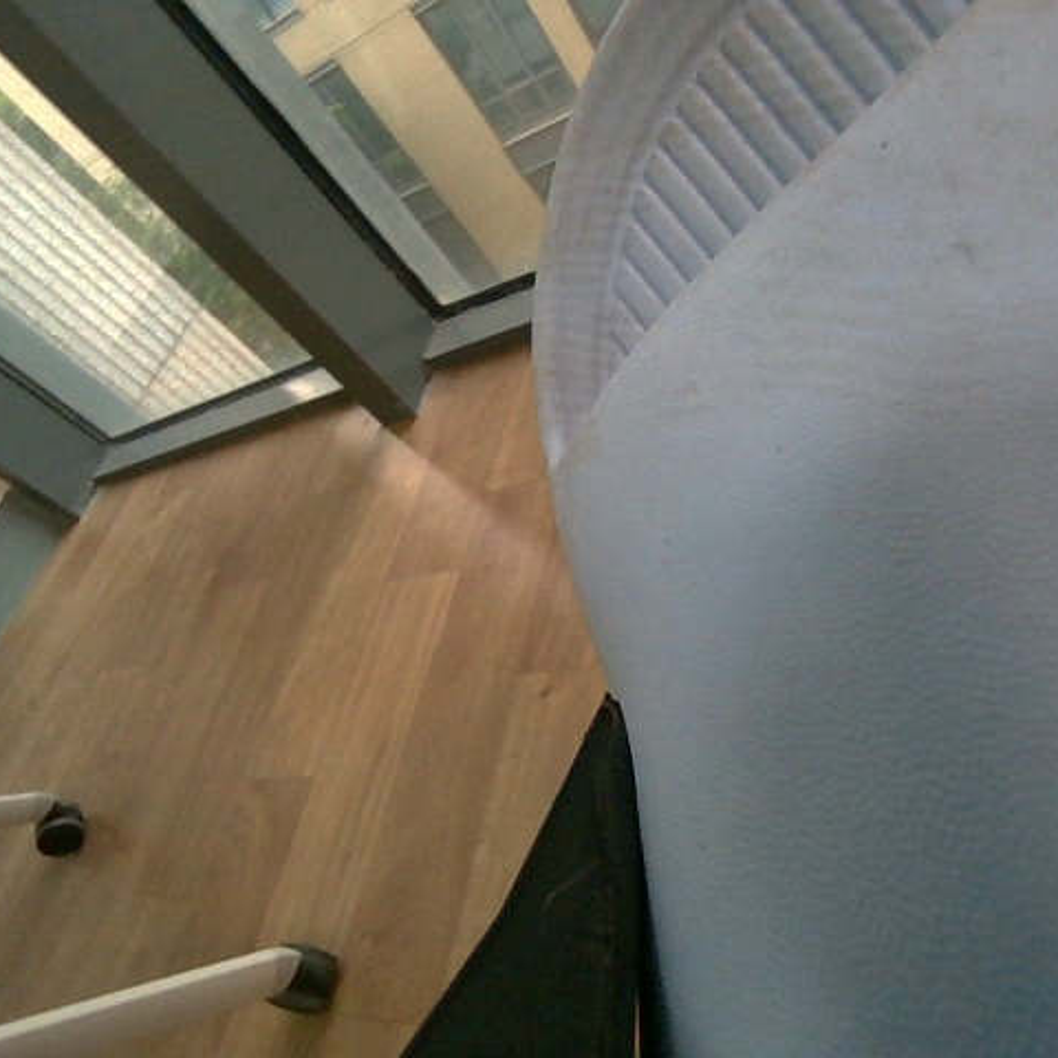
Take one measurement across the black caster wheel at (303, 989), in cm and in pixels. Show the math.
Actual size ≈ 5.5 cm
Edge pixels: (297, 1013), (316, 947)
Size in pixels = √((316 - 297)² + (1013 - 947)²) = 69 px
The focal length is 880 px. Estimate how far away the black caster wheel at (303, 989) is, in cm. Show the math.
Distance = focal length · actual size / size in pixels = 880 · 5.5 / 69 = 70.1 cm
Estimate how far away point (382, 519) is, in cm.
113.3
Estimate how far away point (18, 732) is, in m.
1.35
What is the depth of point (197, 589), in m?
1.30
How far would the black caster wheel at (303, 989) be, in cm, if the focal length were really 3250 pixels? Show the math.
Distance = focal length · actual size / size in pixels = 3250 · 5.5 / 69 = 259.1 cm
